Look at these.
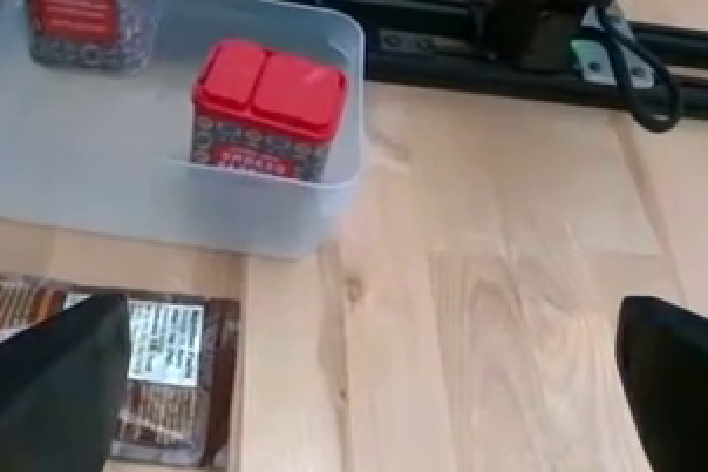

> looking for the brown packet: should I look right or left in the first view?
left
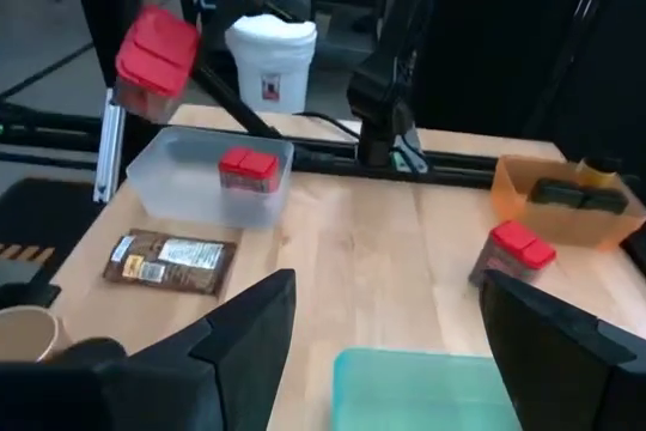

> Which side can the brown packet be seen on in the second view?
left
